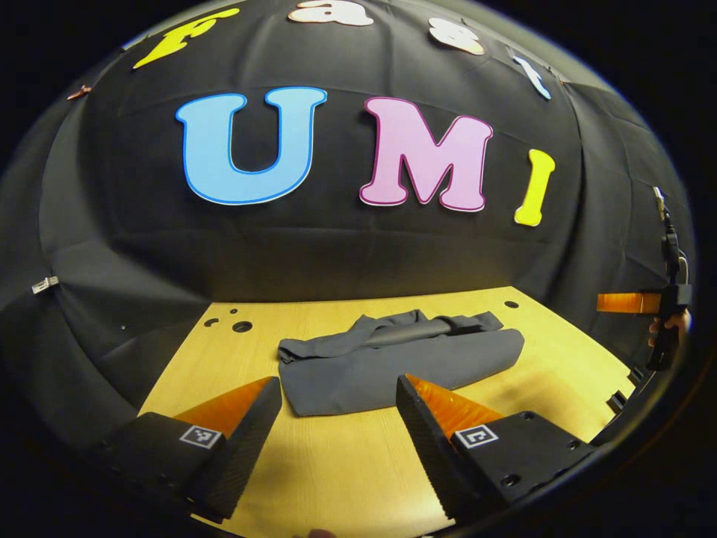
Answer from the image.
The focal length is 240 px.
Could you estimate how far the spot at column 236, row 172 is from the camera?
approx. 425 millimetres
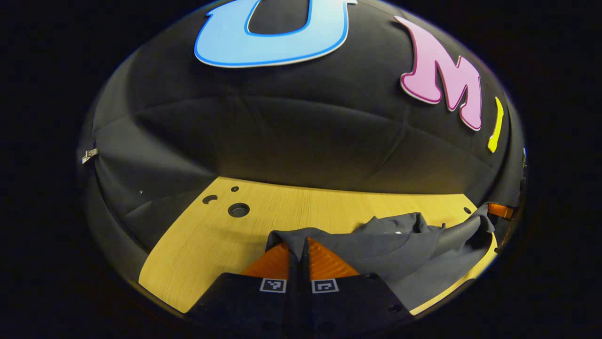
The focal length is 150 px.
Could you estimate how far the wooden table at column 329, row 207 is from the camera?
approx. 361 millimetres
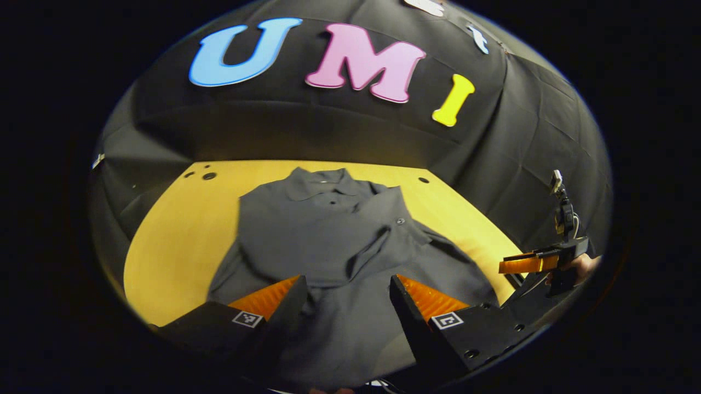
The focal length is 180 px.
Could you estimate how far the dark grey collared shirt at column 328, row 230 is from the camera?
approx. 339 millimetres
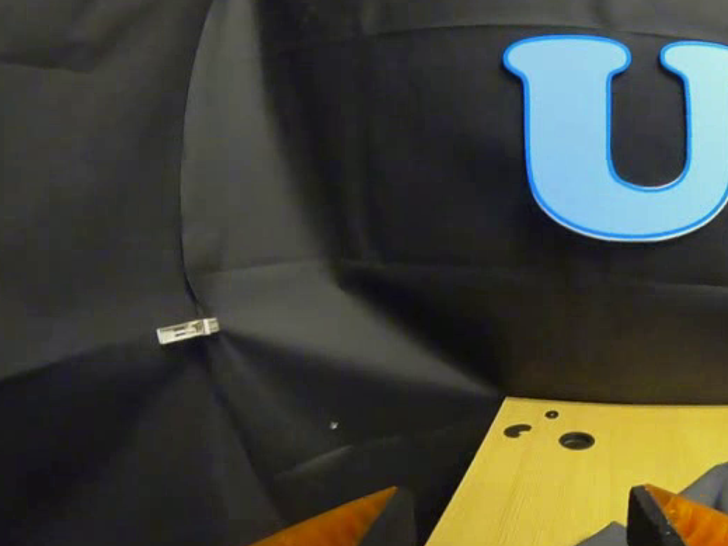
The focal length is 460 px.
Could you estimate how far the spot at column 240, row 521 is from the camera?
approx. 593 millimetres
